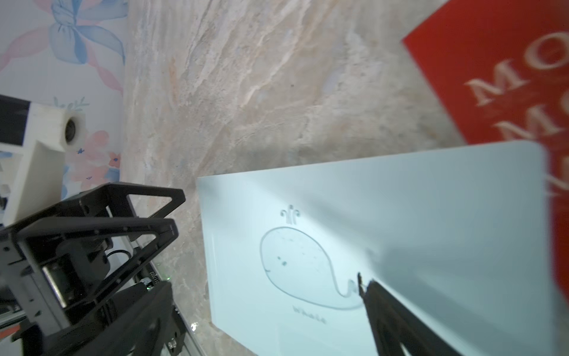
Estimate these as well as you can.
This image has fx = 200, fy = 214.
In the wrist cam view, is the red card at [489, 49] up or down from where the gripper points, and by how much?
A) up by 3.8 inches
B) down by 3.8 inches
Answer:
A
Please tell me the depth of the red card at [489, 49] as seen from the camera.
A) 3.6 inches
B) 8.0 inches
Answer:
A
Looking at the gripper, is the red card at [489, 49] off to its left or its right?
A) left
B) right
Answer:
B
